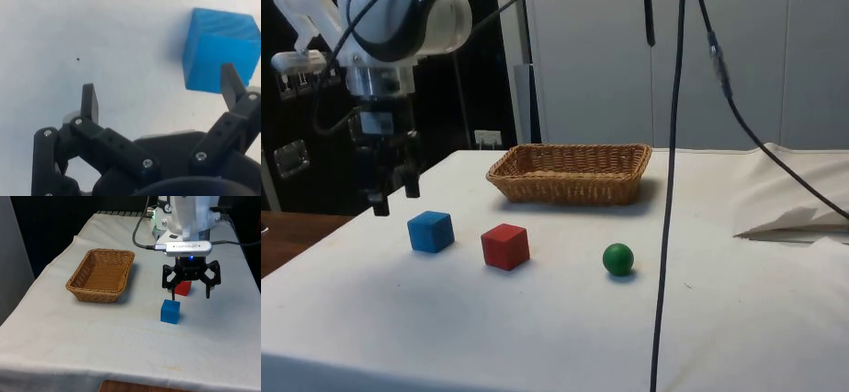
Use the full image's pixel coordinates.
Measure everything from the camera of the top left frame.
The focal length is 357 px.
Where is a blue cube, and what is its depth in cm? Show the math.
Pixel: (222, 49)
Opposite edges: (217, 93), (228, 12)
Span in the image = √((228 - 217)² + (93 - 12)²) = 82 px
Actual span ≈ 6.7 cm
Depth = focal length × actual span / span in the image = 357 × 6.7 / 82 = 29.2 cm
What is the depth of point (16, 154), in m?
0.43
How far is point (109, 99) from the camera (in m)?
0.37
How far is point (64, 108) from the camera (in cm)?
38.3
